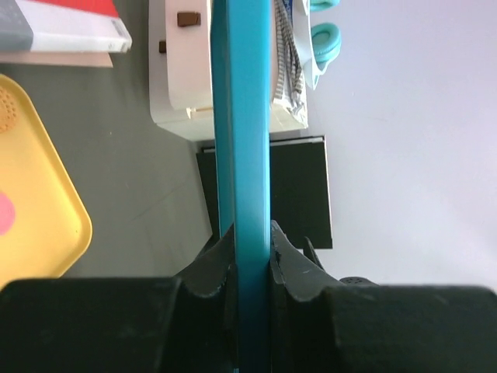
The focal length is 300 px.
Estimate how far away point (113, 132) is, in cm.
47.1
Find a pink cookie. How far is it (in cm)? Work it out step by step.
Position in the image: (8, 211)
Edge pixels: (7, 198), (7, 231)
Size in the image = 231 - 198 = 33 px
Actual size ≈ 3.3 cm
Distance from the camera = focal length × actual size / size in the image = 300 × 3.3 / 33 = 30.0 cm
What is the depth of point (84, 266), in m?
0.40
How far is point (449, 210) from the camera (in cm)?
75.0
